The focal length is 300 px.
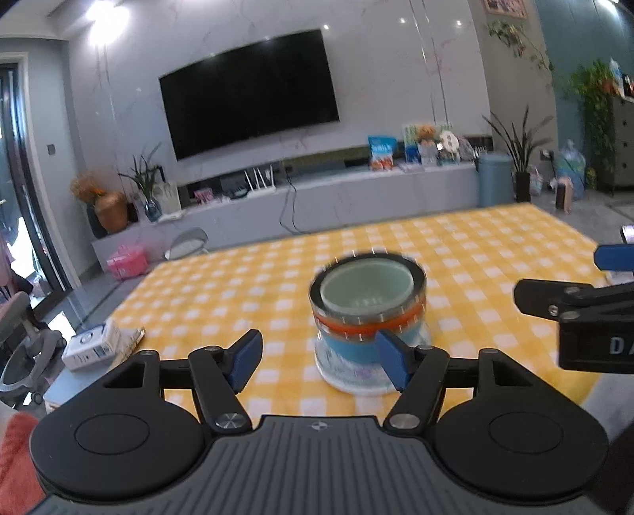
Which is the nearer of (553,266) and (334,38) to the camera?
(553,266)

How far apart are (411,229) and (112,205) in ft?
7.729

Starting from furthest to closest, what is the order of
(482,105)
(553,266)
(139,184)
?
(139,184) → (482,105) → (553,266)

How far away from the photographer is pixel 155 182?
2.062m

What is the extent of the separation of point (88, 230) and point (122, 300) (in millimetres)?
1123

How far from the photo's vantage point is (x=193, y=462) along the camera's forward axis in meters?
0.045

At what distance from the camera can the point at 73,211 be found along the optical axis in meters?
1.991

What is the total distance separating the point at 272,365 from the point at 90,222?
2.631 meters

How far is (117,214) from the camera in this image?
80.54 inches

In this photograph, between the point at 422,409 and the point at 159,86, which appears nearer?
the point at 422,409

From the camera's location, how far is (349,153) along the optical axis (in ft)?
6.419

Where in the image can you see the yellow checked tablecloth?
[476, 246]

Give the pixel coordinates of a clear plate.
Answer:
[349, 376]

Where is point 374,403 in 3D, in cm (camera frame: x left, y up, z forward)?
(-6.4, -15.4, 29.4)

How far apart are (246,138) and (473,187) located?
1.574 m

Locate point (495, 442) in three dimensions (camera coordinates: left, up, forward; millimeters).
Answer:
(-39, -39, 46)

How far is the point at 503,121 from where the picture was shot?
1704 millimetres

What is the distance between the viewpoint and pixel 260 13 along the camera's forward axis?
1.461m

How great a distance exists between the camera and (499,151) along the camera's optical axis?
71.42 inches
